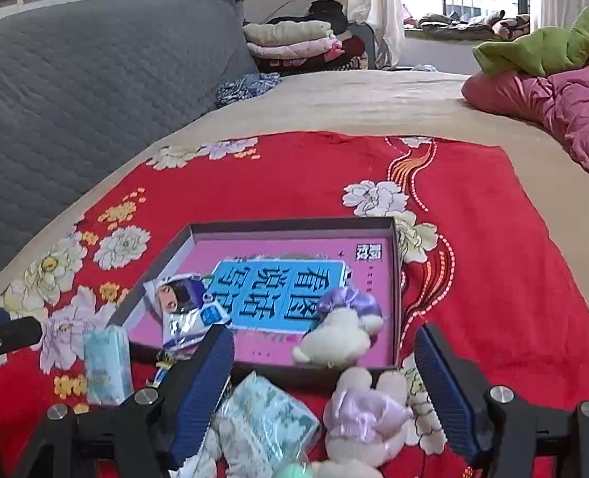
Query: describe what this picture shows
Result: Two dark gripper arms reach over a bed with a red floral cloth, where a shallow box, plush toys and small packets are laid out.
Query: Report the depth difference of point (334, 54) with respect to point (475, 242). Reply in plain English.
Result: It's 1322mm deeper.
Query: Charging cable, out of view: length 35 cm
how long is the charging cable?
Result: The charging cable is 35 cm long.
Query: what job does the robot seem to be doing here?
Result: sorting small items into a box
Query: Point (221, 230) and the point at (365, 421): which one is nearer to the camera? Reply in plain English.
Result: The point at (365, 421), I think.
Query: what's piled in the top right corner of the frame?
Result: green and pink bedding or fabric
